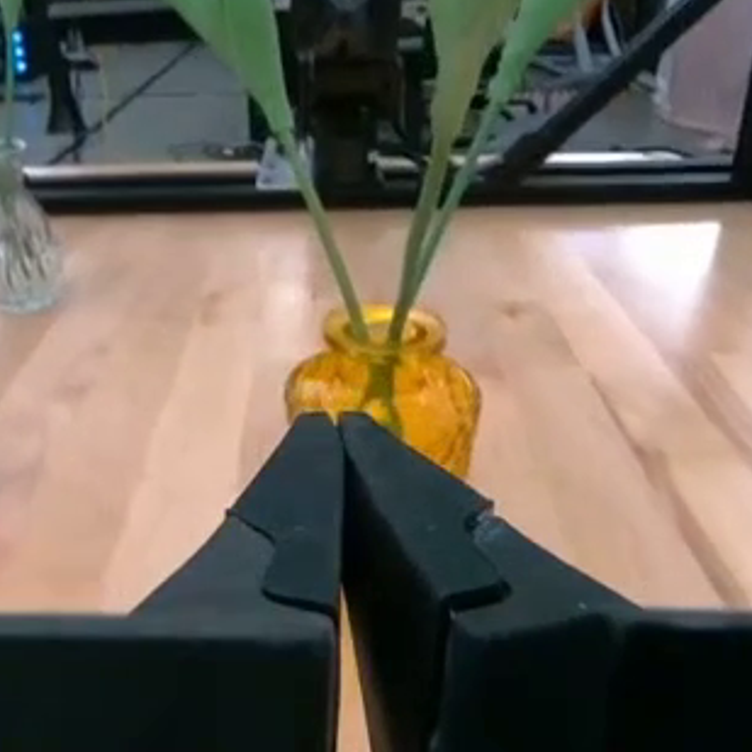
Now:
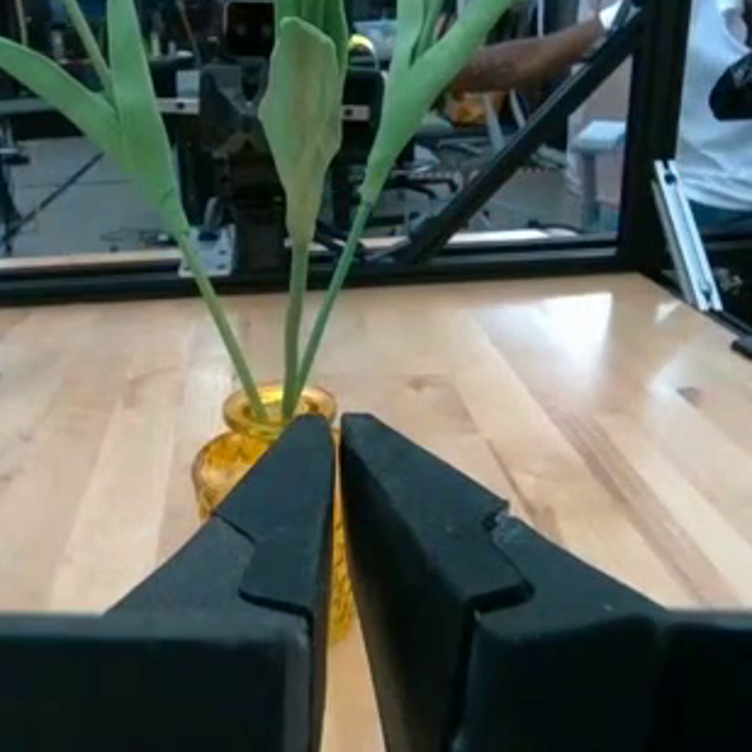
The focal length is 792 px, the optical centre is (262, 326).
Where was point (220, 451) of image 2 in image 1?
[314, 372]
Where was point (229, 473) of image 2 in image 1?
[329, 390]
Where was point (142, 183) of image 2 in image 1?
[245, 73]
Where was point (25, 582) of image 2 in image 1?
[101, 499]
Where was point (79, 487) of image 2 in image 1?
[155, 403]
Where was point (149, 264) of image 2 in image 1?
[226, 175]
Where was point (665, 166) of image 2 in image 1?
out of view
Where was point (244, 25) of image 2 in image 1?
out of view
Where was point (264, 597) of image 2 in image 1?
on the gripper
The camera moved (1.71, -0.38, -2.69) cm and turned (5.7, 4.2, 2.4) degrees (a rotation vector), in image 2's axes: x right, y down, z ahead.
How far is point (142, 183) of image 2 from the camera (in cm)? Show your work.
Same point in image 1: (245, 73)
Lens distortion: small
Corrected for the turn = (245, 73) rotated by (-5.7, -4.2, -2.4) degrees = (179, 159)
Disparity in x = 179 − 142 = 37 px
Pixels from centre = 179 − 262 = -83 px
Depth = (focal length × move right − pixels from centre × move ahead) ÷ disparity = (792 × 1.71 − (-83) × (-2.69)) ÷ 37 = (1354.32 − 223.27) ÷ 37 = 1131.05 ÷ 37 = 30.6 cm
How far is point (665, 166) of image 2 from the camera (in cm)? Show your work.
Same point in image 1: out of view, so can't triangulate
Depth by eye ≈ 71.9 cm
